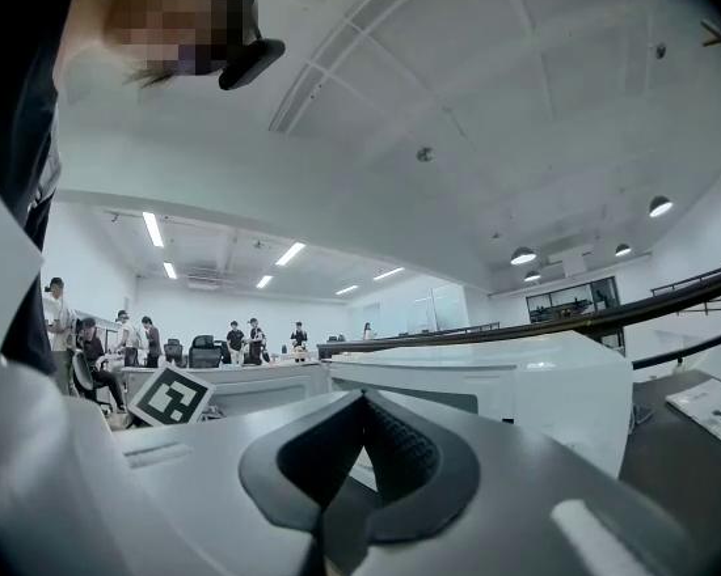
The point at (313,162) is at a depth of 85.6 in.
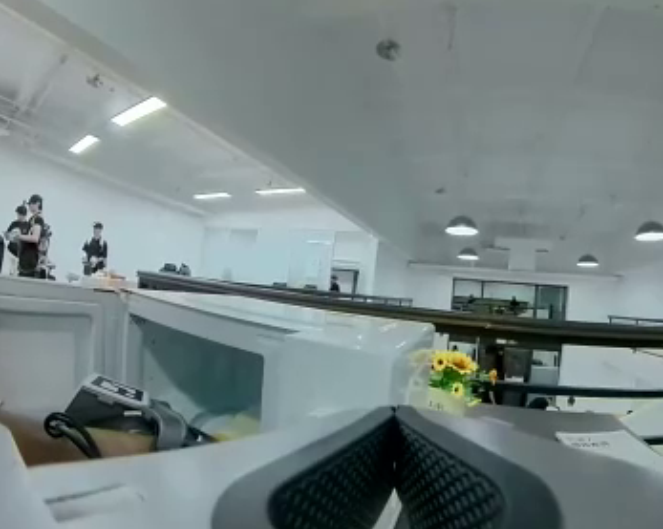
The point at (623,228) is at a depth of 154.5 in.
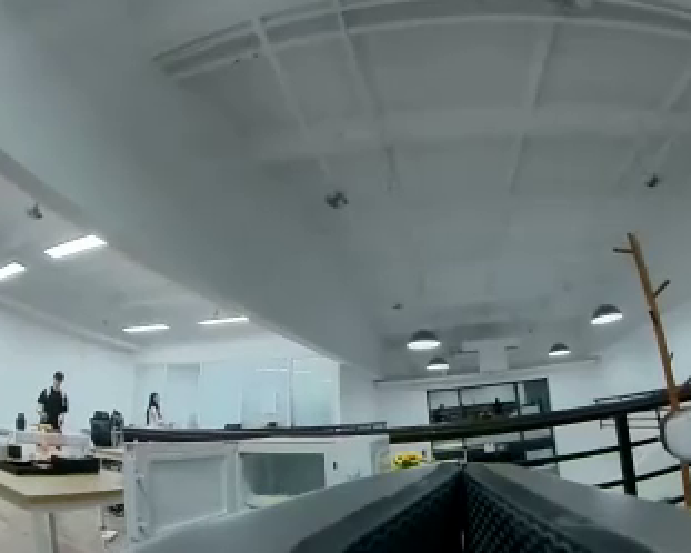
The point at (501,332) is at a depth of 251.1 in.
